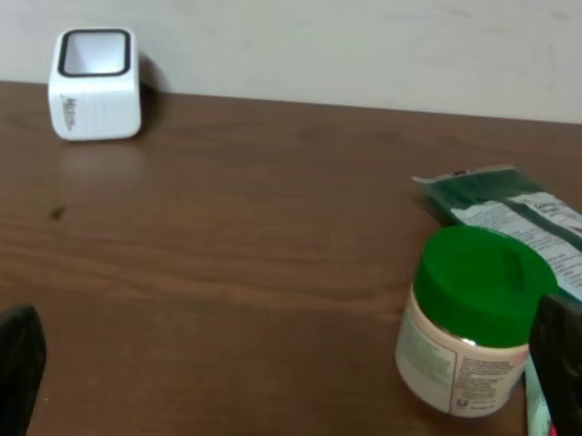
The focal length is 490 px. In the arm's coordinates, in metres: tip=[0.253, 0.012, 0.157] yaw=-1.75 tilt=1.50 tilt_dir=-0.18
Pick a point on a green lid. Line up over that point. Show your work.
Green lid: pixel (483, 281)
Spot straight below the gripper: below the picture
Offset right in the picture ≈ 0.101 m
Offset up in the picture ≈ 0.111 m
Picture right, in the arm's axes = (cos(yaw), sin(yaw)) = (cos(-1.75), sin(-1.75)) = (-0.178, -0.984)
Picture up, in the arm's axes = (-sin(yaw), cos(yaw)) = (0.984, -0.178)
Move = offset right × picture right + offset up × picture up = 0.101 × (-0.178, -0.984) + 0.111 × (0.984, -0.178) = (0.091, -0.119) m
Goal = tip + move = (0.253, 0.012) + (0.091, -0.119) = (0.344, -0.107) m
Distance to move = √(0.091² + (-0.119)²) = 0.150 m
Already lined up (within 0.02 m)? 0.150 ≥ 0.02, so no
